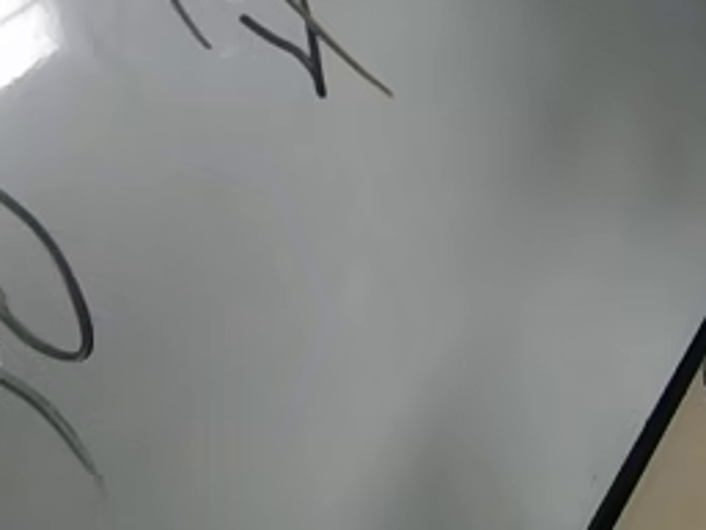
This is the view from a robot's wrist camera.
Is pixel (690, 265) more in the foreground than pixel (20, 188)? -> no
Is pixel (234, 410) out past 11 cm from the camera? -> yes
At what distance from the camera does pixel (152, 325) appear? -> 15.0 cm
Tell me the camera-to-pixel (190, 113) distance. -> 16.2 cm
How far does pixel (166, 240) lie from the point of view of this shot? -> 15.4 cm
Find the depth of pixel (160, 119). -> 15.9 cm
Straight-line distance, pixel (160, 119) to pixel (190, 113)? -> 0.5 cm
